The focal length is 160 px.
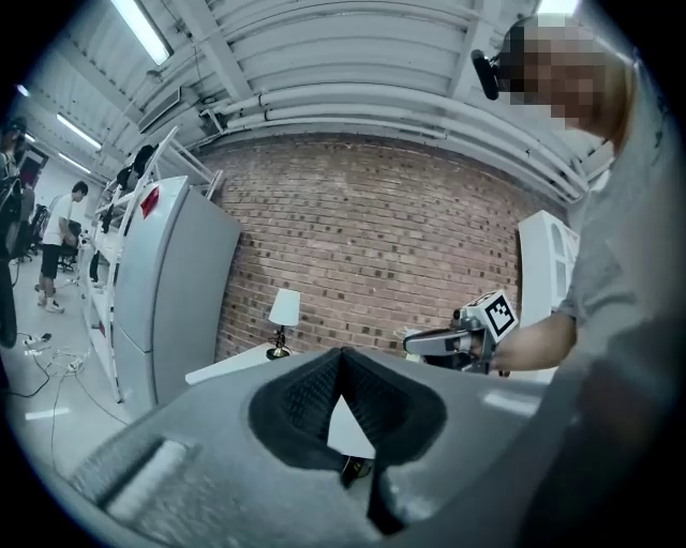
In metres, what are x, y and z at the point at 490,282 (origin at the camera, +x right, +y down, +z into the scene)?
(1.058, 0.073, 0.922)

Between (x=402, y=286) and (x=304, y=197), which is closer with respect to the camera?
(x=402, y=286)

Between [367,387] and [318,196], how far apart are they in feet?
4.00

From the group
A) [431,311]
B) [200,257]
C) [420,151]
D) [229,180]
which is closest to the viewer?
[200,257]

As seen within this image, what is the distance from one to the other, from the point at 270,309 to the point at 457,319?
1033 mm

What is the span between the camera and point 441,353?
216 millimetres

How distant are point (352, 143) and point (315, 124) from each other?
1.531 ft

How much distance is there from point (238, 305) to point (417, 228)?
136.1 centimetres

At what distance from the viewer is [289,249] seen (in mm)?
1064

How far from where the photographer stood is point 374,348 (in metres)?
0.92

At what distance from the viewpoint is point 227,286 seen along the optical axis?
1.06 meters

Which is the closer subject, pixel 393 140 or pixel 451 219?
pixel 451 219

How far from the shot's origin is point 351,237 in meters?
1.04

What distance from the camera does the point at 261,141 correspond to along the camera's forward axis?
1.29 metres

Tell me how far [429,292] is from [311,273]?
76.2 centimetres

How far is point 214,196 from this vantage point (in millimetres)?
1222

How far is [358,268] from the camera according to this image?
100.7 cm

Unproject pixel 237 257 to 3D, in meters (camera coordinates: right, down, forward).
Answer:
(-0.788, -0.109, 1.092)

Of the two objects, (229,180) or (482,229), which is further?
(229,180)

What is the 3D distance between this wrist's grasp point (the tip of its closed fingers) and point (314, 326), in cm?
92.8

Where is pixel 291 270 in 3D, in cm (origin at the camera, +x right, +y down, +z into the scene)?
(-33.9, -1.1, 104.1)

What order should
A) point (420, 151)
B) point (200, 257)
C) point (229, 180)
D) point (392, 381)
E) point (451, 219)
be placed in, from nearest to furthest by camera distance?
point (392, 381)
point (200, 257)
point (451, 219)
point (420, 151)
point (229, 180)

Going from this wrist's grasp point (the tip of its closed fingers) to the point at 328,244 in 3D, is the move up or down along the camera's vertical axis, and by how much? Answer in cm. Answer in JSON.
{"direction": "up", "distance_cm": 23.3}

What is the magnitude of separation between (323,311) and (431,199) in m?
1.10

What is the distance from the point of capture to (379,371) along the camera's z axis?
70 mm

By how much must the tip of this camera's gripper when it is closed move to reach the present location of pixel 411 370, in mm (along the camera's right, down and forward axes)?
(24, -7, -44)

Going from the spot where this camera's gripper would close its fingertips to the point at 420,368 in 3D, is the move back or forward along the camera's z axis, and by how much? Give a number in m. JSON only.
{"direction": "back", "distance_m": 0.043}
